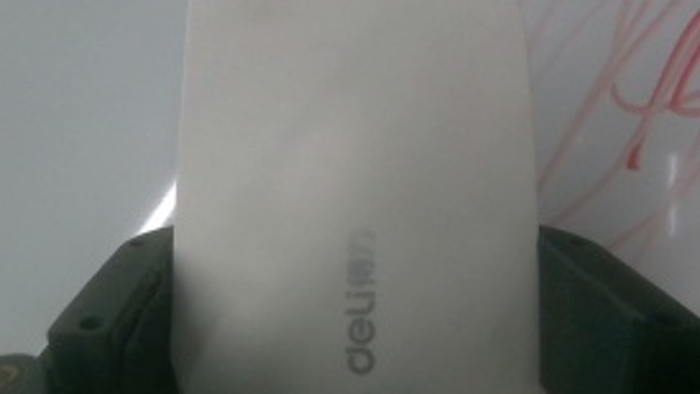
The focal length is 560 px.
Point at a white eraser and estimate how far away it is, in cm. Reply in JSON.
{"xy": [353, 356], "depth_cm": 8.7}
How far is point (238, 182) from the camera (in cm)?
9.1
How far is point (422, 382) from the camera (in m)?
0.09
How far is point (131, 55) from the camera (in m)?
0.13
